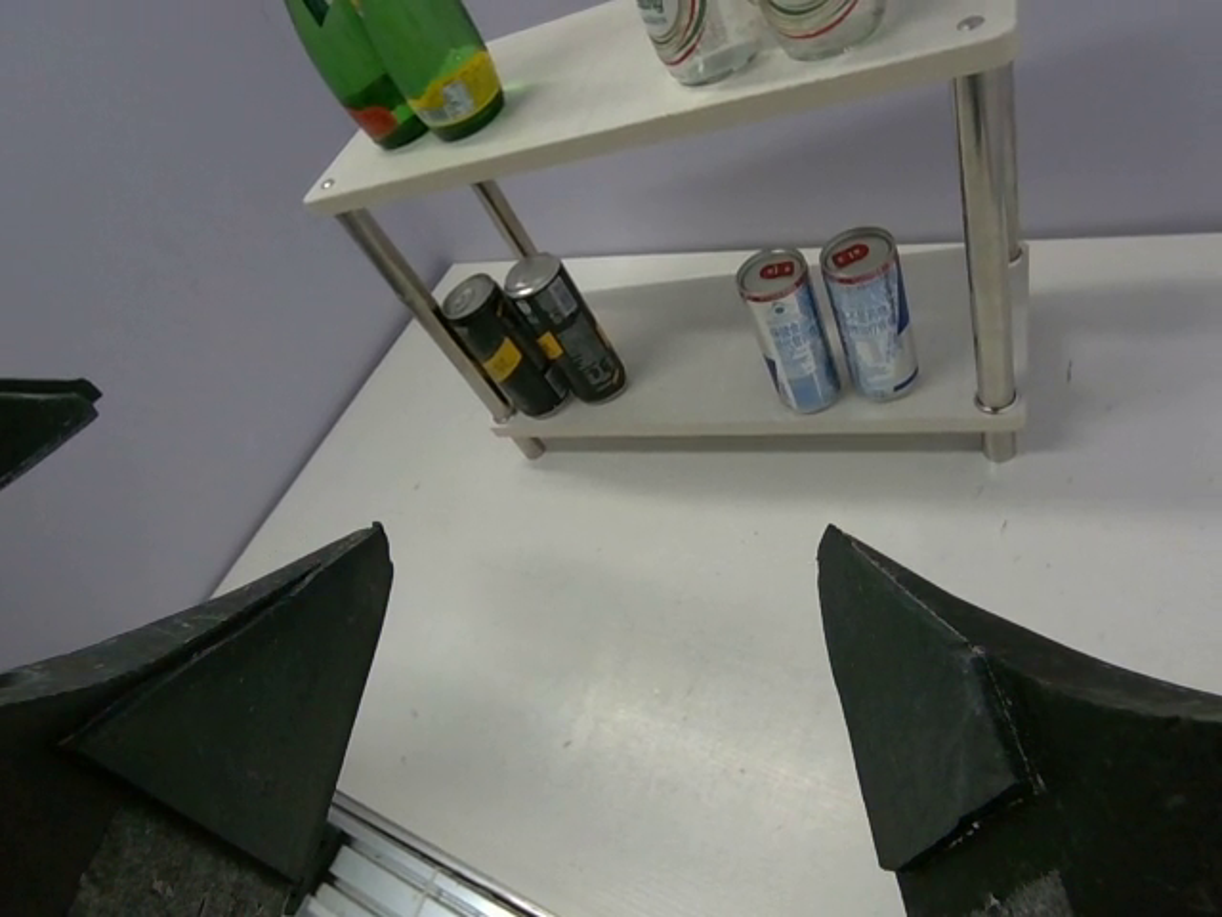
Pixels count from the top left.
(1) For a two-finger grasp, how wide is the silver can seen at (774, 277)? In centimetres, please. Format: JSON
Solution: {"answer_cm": 4.7}
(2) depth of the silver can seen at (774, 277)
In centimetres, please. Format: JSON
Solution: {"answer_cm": 53.5}
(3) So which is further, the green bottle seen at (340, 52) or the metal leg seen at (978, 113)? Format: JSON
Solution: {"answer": "green bottle"}
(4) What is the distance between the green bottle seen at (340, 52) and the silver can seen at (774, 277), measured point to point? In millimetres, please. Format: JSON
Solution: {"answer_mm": 336}
